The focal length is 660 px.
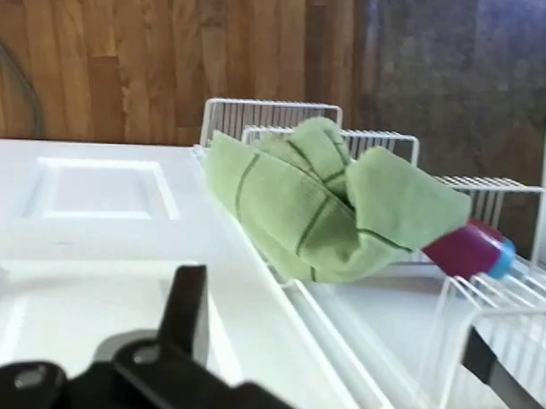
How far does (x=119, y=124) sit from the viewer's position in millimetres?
1379

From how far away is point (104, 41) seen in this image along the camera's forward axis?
1.325 meters

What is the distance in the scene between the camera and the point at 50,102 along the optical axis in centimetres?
133.5

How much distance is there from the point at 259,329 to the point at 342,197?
0.149 m

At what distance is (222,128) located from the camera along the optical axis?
4.446ft

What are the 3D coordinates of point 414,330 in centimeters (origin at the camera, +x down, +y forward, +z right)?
(12.0, 62.3, 13.4)

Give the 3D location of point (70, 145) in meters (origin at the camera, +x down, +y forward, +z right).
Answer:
(-0.121, 1.332, -0.414)

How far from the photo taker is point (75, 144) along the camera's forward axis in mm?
1335

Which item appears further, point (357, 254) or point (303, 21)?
point (303, 21)

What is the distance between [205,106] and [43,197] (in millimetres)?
476

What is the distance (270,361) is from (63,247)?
0.330 metres

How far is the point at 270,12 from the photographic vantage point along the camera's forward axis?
54.73 inches

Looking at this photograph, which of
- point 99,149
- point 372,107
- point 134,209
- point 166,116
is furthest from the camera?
point 372,107

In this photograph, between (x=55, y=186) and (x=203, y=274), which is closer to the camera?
(x=203, y=274)

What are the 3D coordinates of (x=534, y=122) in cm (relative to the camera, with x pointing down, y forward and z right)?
(-20.1, 162.8, 64.3)

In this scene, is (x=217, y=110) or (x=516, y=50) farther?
(x=516, y=50)

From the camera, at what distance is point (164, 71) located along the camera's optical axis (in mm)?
1371

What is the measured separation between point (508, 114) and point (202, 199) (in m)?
0.933

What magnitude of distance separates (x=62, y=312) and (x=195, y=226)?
294mm

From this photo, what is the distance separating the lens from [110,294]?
651 mm

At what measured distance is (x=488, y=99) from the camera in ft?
5.179

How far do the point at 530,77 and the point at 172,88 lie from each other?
858mm

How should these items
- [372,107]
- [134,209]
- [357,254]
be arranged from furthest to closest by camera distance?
[372,107], [134,209], [357,254]
